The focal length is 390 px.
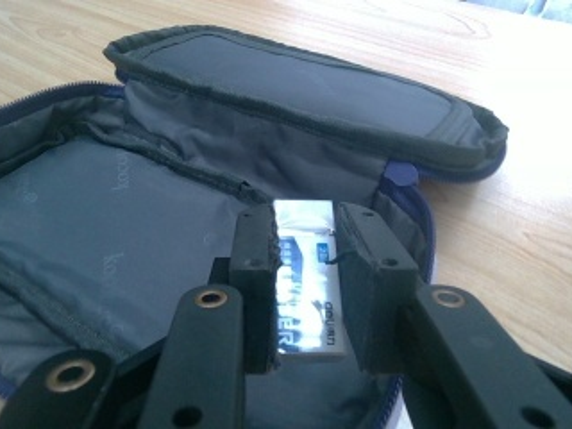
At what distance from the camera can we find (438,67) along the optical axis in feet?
0.887

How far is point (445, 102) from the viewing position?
0.663 feet

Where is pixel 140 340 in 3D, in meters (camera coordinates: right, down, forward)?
(-0.055, 0.047, 0.144)

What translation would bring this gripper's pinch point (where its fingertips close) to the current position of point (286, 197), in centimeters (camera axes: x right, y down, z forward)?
(-0.5, -1.5, 7.7)

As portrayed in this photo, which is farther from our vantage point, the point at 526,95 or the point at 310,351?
the point at 526,95

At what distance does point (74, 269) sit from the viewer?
16.4 centimetres

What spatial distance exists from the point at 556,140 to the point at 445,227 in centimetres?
9.9

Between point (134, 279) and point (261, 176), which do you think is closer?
point (134, 279)

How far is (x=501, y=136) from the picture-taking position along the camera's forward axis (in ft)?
0.583

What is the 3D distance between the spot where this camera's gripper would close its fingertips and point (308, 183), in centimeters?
7.3

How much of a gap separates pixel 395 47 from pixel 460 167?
167 mm

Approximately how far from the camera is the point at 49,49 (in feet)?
0.954

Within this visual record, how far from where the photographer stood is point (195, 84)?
0.192 m

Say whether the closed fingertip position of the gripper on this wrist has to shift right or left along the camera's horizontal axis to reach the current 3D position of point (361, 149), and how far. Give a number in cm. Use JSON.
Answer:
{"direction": "right", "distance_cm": 2.7}

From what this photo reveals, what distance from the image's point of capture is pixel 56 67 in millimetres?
275

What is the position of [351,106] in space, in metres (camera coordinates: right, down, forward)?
(0.030, -0.050, 0.181)

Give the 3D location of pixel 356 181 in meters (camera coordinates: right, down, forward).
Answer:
(0.030, -0.014, 0.169)

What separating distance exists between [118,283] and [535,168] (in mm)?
218

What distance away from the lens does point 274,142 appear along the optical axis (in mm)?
186

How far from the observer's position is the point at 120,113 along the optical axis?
0.221 metres

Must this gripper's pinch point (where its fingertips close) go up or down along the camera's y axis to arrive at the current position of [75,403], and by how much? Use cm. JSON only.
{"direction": "down", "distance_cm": 1.8}

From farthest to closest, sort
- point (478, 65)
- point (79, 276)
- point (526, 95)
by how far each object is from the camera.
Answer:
1. point (478, 65)
2. point (526, 95)
3. point (79, 276)

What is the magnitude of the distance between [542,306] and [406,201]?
74mm

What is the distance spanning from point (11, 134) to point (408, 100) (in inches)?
7.84

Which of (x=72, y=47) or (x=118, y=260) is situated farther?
(x=72, y=47)

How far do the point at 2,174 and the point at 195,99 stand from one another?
106mm

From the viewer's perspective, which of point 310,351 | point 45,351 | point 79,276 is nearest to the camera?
point 310,351
